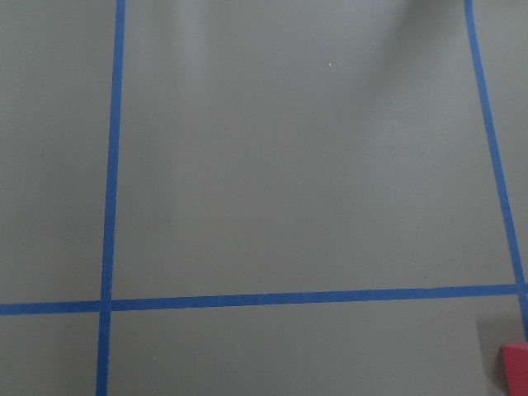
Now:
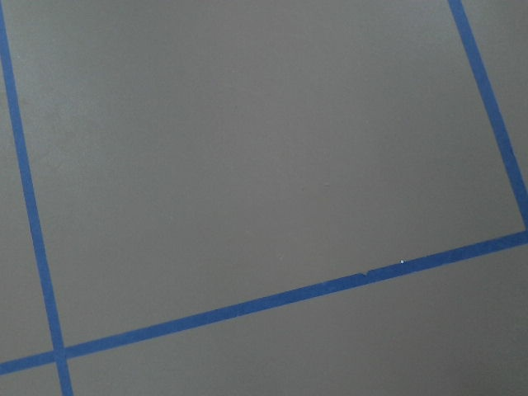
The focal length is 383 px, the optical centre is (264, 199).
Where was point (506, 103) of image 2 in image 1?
[126, 193]
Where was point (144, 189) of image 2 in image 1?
out of view
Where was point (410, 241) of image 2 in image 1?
[8, 288]
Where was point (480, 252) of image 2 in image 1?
[61, 310]
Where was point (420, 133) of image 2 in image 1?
[51, 199]
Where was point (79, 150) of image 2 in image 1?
out of view
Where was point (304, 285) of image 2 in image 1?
out of view
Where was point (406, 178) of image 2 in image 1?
[26, 234]
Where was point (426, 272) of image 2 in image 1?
[11, 318]
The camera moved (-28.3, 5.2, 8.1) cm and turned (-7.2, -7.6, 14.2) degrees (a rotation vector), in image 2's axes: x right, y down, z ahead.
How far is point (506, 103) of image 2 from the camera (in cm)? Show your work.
Match in image 1: (126, 193)
Lens distortion: small
Corrected for the turn = (126, 193) rotated by (7.2, 7.6, -14.2) degrees = (177, 173)
Parallax in x = 177 − 506 = -329 px
Pixels from centre = 177 − 264 = -87 px
Depth = (focal length × move right − pixels from centre × move ahead) / parallax = (383 × (-28.3) − (-87) × 8.1) / (-329) = (-10838.9 − (-704.7)) / (-329) = -10134.2 / (-329) = 30.8 cm
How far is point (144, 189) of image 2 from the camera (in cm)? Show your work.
Match in image 1: out of view, so can't triangulate
Depth ≈ 33.8 cm
